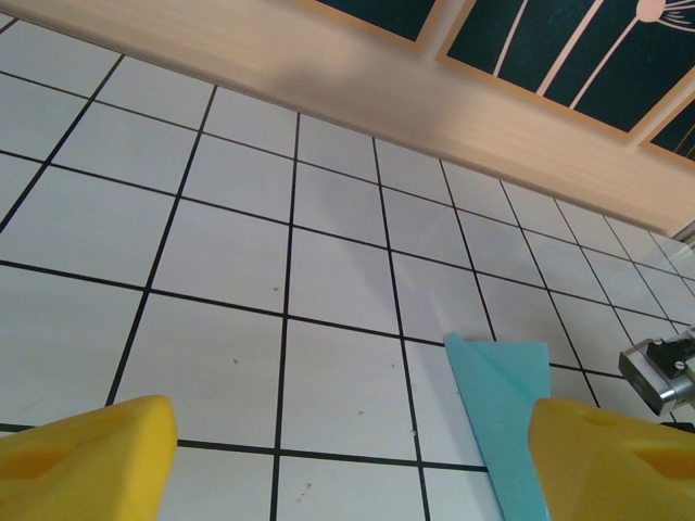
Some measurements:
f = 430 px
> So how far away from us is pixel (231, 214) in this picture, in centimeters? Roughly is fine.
37 centimeters
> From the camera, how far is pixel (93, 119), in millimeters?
383 millimeters
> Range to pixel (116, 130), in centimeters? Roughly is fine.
38 centimeters
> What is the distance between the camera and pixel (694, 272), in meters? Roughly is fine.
0.66 meters
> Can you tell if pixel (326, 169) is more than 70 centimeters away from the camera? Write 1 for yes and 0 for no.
0
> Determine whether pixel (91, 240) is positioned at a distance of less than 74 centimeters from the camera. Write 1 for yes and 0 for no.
1
